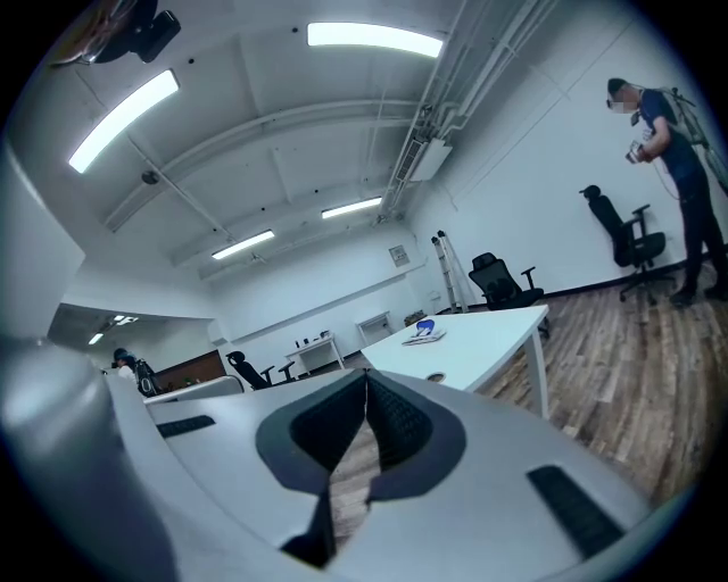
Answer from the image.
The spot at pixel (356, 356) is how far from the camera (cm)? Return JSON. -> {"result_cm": 381.1}
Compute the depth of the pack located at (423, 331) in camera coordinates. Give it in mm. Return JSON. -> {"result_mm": 815}
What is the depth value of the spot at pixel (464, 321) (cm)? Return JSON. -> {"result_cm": 78.4}
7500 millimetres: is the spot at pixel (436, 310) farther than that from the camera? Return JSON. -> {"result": false}
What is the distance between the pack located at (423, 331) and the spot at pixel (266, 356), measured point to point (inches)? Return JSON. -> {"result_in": 163.2}
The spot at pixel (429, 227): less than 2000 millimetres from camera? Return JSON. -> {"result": false}
